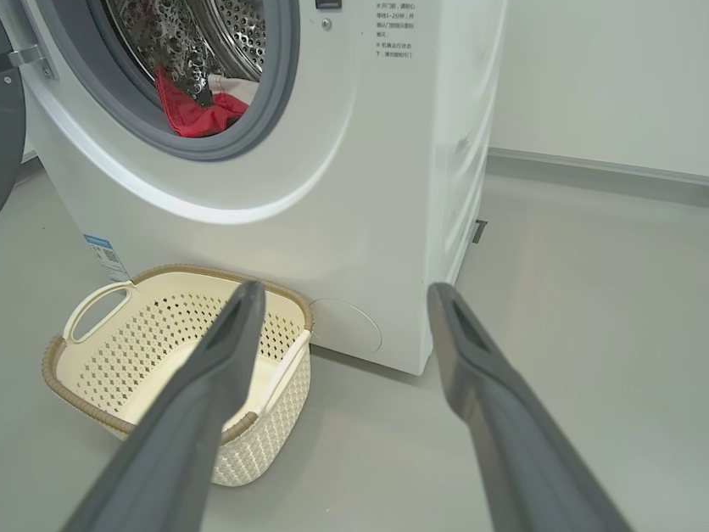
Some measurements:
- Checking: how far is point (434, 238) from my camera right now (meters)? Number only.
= 0.471
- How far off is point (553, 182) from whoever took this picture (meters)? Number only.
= 1.079
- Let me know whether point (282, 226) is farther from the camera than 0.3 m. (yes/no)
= yes
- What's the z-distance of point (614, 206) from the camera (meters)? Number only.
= 0.975
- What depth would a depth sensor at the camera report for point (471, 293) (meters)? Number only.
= 0.774
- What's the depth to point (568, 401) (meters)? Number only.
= 0.588
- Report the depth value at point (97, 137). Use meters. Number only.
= 0.565
